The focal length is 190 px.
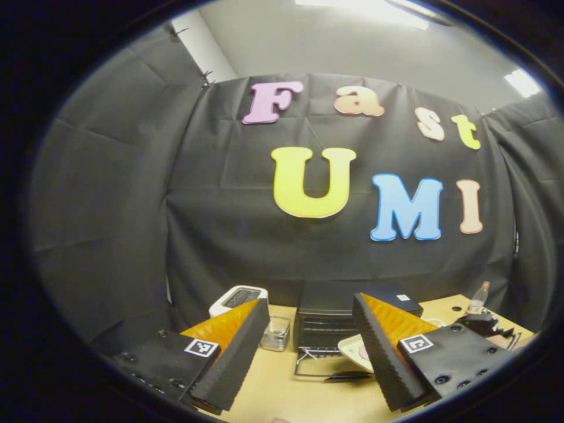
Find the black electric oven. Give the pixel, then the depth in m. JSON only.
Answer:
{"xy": [328, 305], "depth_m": 0.442}

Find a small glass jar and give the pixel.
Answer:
(276,333)

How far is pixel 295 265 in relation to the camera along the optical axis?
2.472 feet

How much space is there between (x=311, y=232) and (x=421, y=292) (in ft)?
2.17

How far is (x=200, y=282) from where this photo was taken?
774 millimetres

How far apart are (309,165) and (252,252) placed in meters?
0.48

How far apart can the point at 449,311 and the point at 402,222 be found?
0.55 meters

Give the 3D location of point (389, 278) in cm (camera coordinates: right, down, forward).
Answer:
(46.9, 34.0, 68.8)

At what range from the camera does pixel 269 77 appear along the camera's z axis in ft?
2.75

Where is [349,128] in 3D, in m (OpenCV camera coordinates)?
(0.297, -0.439, 0.747)

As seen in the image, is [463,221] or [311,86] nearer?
[463,221]

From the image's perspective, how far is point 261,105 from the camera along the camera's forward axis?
0.83 metres

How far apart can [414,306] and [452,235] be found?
56.2 centimetres

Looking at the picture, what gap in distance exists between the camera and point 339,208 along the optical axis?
0.72m

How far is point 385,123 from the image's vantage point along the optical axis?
712 millimetres

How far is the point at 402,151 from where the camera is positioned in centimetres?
69.3

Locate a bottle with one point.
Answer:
(479, 296)

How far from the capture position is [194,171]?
0.81 m
